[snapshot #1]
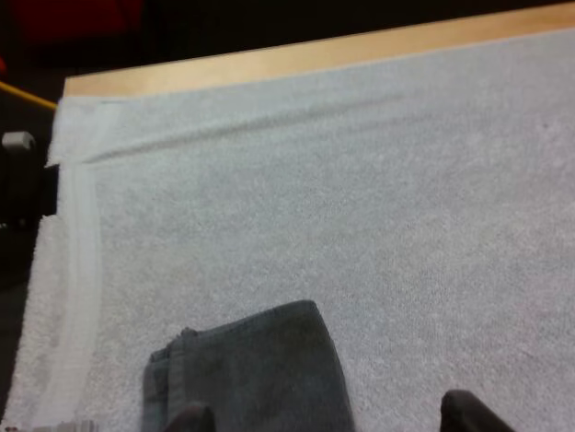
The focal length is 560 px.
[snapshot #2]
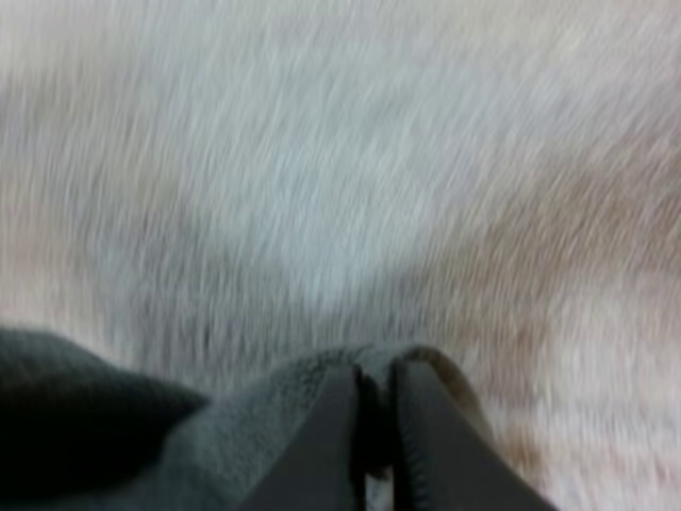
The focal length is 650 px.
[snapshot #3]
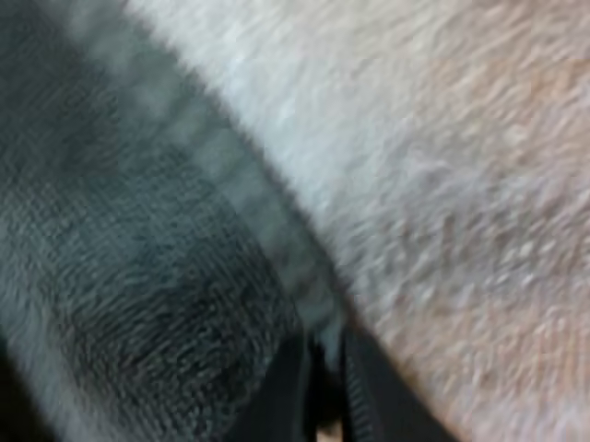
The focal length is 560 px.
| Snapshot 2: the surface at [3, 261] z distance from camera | 36.0 centimetres |
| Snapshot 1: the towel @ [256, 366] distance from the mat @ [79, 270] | 17.6 centimetres |
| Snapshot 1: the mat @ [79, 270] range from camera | 46.9 centimetres |
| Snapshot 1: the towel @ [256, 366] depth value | 40.1 centimetres |
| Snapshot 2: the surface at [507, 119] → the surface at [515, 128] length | 0.4 centimetres |
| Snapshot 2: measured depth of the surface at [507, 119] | 23.0 centimetres |
